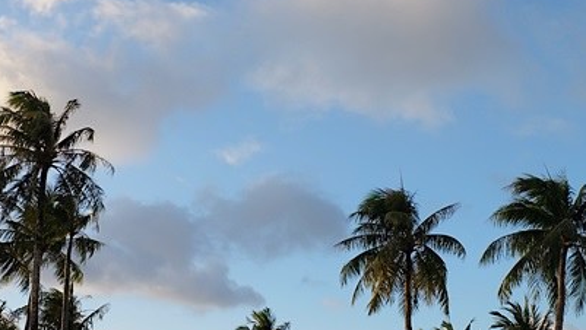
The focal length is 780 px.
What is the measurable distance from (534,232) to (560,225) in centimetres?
168

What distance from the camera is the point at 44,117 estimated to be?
29.4 m

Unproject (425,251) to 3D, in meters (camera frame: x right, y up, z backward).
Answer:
(5.45, -3.62, -32.76)

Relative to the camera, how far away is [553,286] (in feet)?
106

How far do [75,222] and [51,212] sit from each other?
200cm

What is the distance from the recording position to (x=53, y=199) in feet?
99.6

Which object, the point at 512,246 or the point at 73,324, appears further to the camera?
the point at 73,324

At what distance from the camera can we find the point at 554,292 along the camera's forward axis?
32.3 metres

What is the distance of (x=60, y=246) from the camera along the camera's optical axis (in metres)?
36.1

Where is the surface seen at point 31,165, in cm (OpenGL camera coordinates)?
(-1011, -2, -2948)

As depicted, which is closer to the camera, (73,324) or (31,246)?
(31,246)

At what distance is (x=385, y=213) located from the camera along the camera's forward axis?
32.8 meters

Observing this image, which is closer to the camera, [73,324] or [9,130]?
[9,130]

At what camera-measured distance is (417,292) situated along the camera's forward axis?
33.5 meters

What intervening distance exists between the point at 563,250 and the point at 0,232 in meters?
23.0

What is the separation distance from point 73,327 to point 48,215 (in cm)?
1229

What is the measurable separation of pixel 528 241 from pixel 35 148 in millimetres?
19648

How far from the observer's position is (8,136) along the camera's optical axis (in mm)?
29526

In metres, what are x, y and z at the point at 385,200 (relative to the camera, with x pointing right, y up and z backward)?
(3.80, -1.52, -33.01)

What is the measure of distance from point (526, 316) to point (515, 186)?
21055 mm

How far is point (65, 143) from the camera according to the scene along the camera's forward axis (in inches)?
1182
